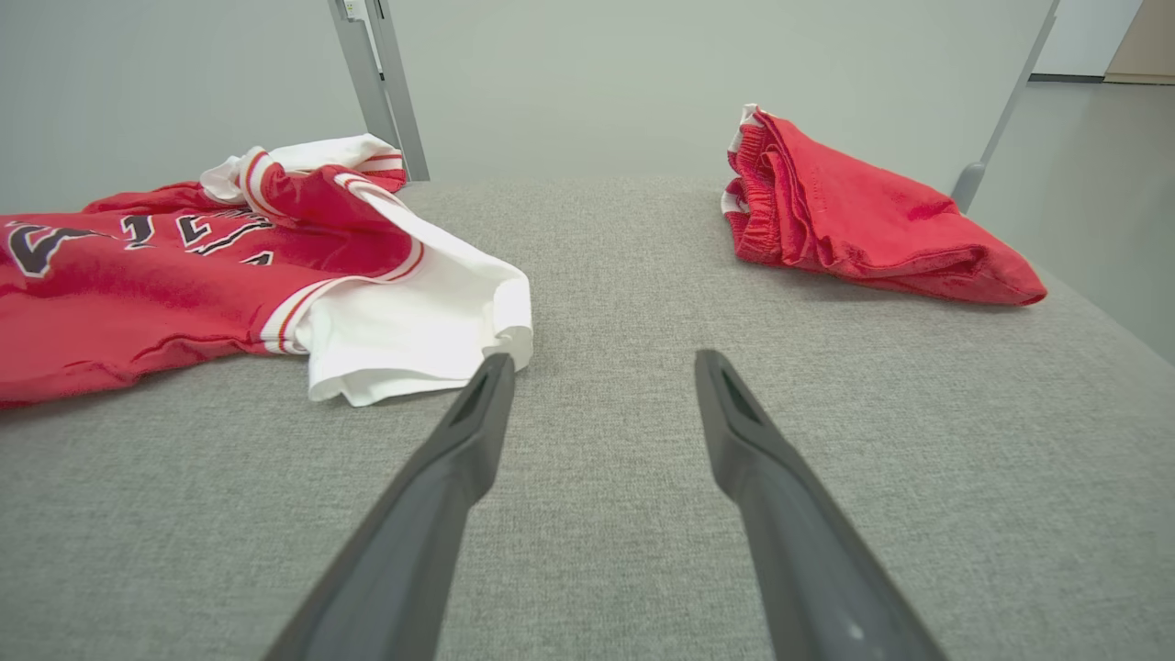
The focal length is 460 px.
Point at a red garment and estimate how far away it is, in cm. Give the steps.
Position in the image: (833, 217)
Opposite edges: (737, 177), (1011, 304)
Span in pixels = √((1011 − 737)² + (304 − 177)²) = 302 px
True span ≈ 16.6 cm
Depth = focal length × true span / span in pixels = 460 × 16.6 / 302 = 25.3 cm
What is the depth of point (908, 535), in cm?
15.8
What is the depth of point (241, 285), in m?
0.23
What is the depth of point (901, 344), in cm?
22.6
